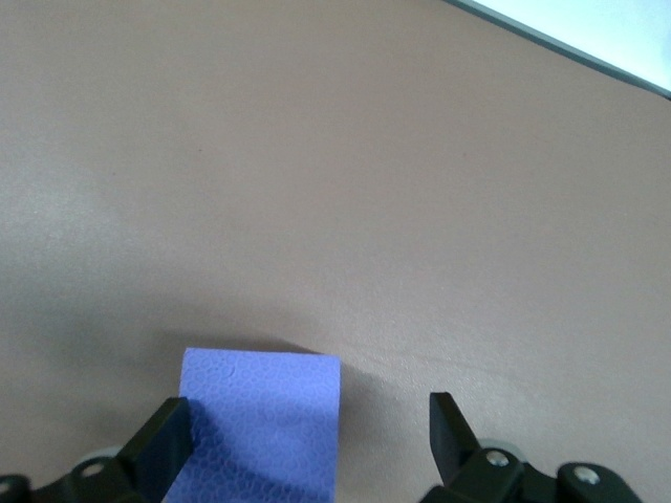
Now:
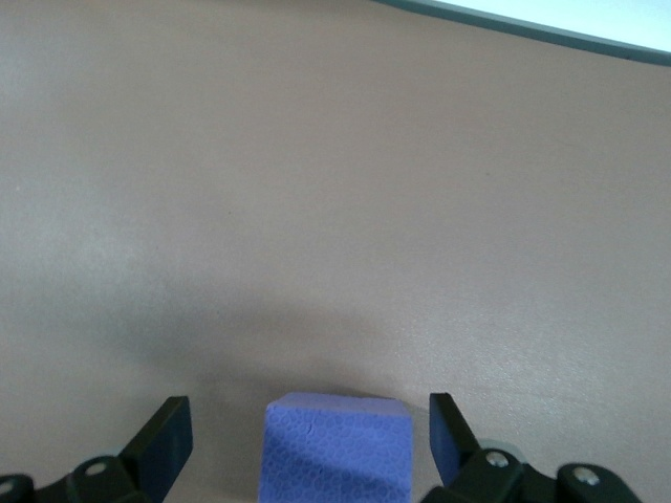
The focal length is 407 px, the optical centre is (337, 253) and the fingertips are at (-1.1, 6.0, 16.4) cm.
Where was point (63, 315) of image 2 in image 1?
out of view
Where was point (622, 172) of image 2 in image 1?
[585, 172]
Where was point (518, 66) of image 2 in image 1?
[508, 61]
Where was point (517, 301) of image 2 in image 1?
[477, 279]
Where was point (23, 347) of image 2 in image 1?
out of view
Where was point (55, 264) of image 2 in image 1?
out of view
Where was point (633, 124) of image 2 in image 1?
[600, 131]
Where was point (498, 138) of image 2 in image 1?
[478, 123]
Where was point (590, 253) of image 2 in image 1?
[549, 243]
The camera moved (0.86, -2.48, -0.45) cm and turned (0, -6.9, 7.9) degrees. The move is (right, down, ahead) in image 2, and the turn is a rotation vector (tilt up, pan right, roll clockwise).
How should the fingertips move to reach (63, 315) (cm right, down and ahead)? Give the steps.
In image 1: out of view, so can't triangulate
Depth ≈ 23.2 cm
Right of the camera ≈ -15.8 cm
Down from the camera ≈ 3.6 cm
Offset = (right, down, depth) - fingertips = (-15.8, 3.6, 23.2) - (-1.1, 6.0, 16.4) = (-14.7, -2.4, 6.8) cm
Is that point where the fingertips would close? no
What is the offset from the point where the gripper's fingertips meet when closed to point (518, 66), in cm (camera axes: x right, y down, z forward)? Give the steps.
In image 1: (508, 61)
Lens distortion: small
Corrected for the turn = (508, 61) rotated by (0, 6.9, -7.9) degrees = (538, 24)
Parallax in y = 24 - 66 = -42 px
Pixels from centre = 24 - 253 = -229 px
Depth = (focal length · move down - pixels from centre · move ahead) / parallax = (407 · (-2.48) - (-229) · (-0.45)) / (-42) = (-1009.36 - 103.05) / (-42) = -1112.41 / (-42) = 26.5 cm
Right of the camera ≈ 11.8 cm
Down from the camera ≈ -12.3 cm
Offset = (right, down, depth) - fingertips = (11.8, -12.3, 26.5) - (-1.1, 6.0, 16.4) = (12.9, -18.3, 10.1) cm
Is that point where the fingertips would close? no
